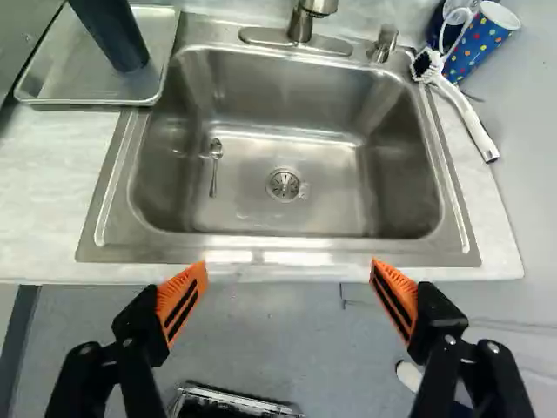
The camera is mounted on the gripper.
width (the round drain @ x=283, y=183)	93 millimetres
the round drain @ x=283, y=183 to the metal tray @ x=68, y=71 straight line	484 millimetres
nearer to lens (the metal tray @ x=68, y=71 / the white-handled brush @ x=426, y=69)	the metal tray
